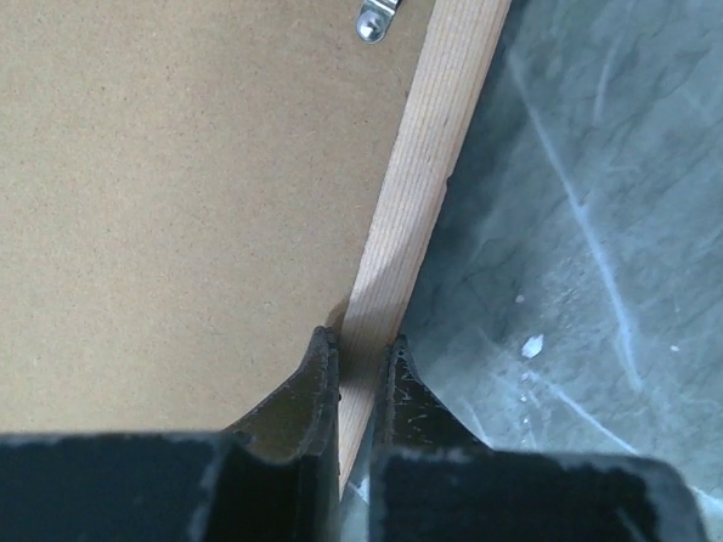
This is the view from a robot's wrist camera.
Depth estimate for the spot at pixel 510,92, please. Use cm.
12.8 cm
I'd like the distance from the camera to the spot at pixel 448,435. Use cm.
7.8 cm
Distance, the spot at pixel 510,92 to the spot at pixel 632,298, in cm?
6.4 cm
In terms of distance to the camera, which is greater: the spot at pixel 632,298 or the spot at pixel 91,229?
The spot at pixel 91,229
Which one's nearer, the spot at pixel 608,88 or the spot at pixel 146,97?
The spot at pixel 608,88
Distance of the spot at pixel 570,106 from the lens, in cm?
12.5 cm
